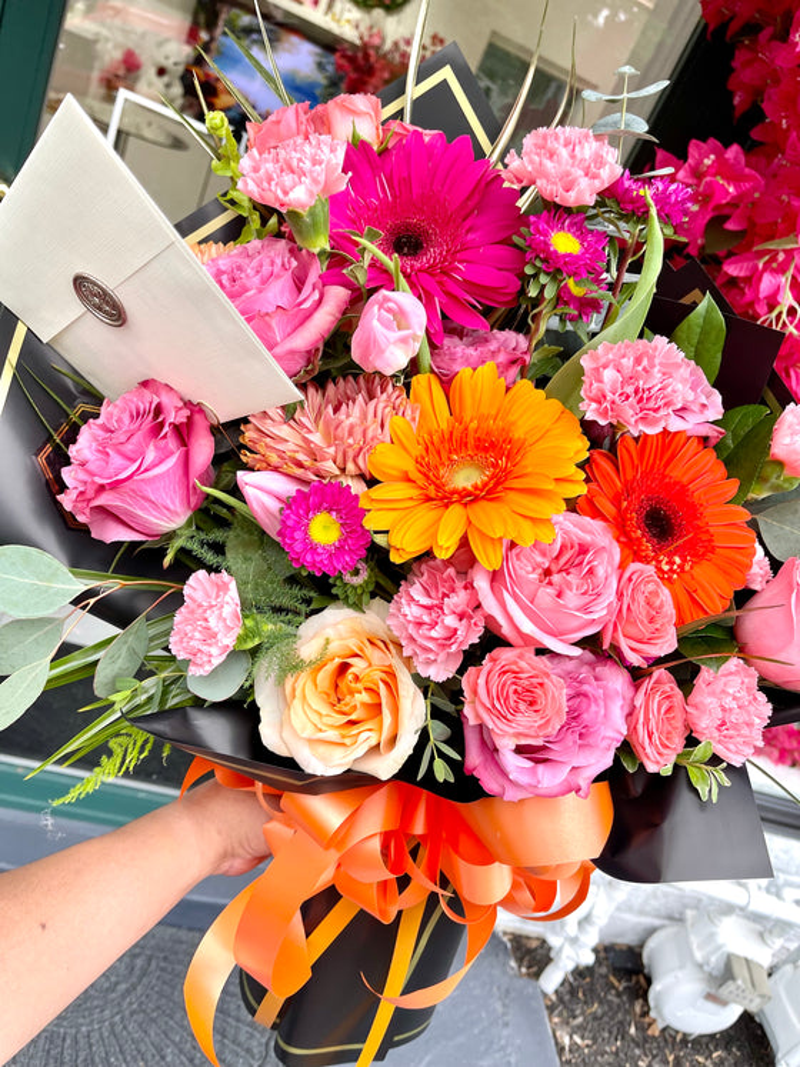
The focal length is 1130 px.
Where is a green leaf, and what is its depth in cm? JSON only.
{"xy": [619, 327], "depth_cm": 48.0}
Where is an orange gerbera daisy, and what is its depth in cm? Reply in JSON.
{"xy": [473, 469], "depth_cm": 48.2}
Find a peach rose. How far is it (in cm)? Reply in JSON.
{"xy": [345, 697], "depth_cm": 50.8}
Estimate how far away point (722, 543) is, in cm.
50.0
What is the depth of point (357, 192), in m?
0.53
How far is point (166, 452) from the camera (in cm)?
49.9
